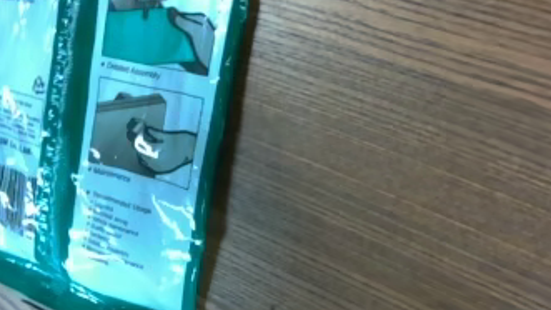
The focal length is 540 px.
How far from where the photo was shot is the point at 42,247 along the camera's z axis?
0.825 ft

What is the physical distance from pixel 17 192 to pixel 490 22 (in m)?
0.216

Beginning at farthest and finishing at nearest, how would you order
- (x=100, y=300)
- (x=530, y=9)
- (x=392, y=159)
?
(x=100, y=300) > (x=392, y=159) > (x=530, y=9)

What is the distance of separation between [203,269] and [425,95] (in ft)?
0.384

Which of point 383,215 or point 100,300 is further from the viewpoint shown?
point 100,300

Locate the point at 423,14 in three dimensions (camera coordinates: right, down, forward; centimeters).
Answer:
(5.1, -4.9, 19.3)

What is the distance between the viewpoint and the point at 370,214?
0.678 ft

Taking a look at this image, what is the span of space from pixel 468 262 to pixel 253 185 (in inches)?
3.33

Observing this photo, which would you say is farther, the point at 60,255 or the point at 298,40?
the point at 60,255

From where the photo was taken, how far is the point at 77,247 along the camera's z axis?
0.243 metres

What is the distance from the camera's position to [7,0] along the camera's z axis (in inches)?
9.37

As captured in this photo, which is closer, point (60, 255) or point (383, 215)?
point (383, 215)

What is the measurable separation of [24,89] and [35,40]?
0.023 meters

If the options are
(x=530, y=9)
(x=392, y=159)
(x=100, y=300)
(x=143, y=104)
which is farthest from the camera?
(x=100, y=300)

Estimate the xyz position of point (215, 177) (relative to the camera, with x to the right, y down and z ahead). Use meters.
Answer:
(-0.026, 0.009, 0.229)

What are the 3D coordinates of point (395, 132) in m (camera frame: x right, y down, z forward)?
(0.043, -0.008, 0.200)

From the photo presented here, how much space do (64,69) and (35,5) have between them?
3.2 cm

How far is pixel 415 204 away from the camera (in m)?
0.200

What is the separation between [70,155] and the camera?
23.7 cm

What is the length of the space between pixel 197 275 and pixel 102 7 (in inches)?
4.73

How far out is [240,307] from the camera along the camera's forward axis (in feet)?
0.756

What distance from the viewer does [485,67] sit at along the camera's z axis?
0.188 m

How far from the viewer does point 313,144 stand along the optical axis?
0.212 metres
